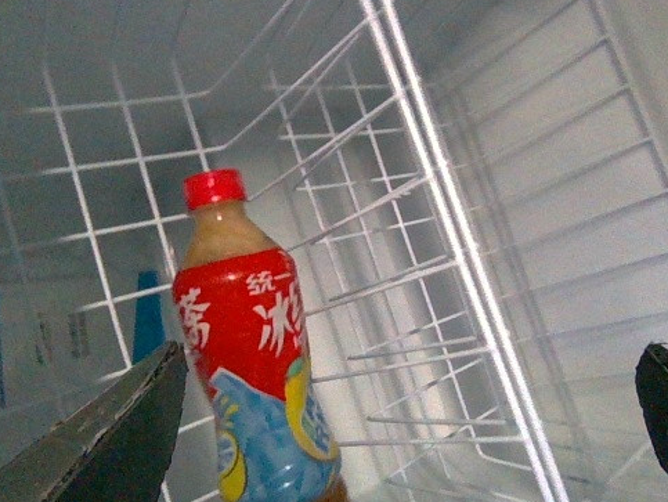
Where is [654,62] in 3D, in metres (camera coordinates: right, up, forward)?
(0.220, 0.129, 0.361)

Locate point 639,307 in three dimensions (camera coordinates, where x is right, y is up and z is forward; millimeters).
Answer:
(231, -43, 404)

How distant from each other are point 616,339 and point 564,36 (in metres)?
0.240

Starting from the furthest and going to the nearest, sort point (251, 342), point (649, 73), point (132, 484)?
point (649, 73) > point (251, 342) > point (132, 484)

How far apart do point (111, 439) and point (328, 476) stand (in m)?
0.209

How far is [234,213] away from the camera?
0.956 ft

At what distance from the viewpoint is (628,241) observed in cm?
40.1

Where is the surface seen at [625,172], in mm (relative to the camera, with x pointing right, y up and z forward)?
(216, 58, 394)

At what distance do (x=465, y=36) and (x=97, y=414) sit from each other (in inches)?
18.78

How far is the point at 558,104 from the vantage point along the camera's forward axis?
428 millimetres

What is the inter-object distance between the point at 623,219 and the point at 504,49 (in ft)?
0.571

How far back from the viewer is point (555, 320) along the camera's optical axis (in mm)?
469

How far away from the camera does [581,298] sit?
444mm

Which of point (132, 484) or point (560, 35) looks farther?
point (560, 35)

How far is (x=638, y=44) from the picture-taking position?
36.8 cm

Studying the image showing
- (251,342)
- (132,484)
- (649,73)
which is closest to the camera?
(132,484)

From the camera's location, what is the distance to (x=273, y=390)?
262mm

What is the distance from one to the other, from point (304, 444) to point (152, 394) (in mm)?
189

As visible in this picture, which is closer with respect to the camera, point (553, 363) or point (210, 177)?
point (210, 177)

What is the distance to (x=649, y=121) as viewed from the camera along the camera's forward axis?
373 millimetres

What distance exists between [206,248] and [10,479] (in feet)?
0.688

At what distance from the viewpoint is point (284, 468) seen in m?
0.257
